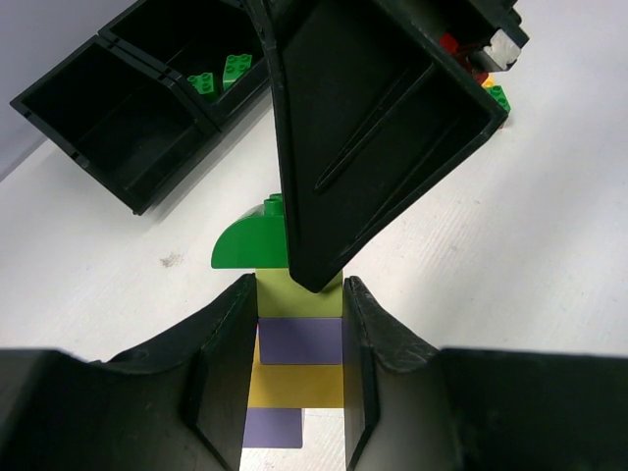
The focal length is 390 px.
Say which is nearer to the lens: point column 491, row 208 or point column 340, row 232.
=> The closer one is point column 340, row 232.
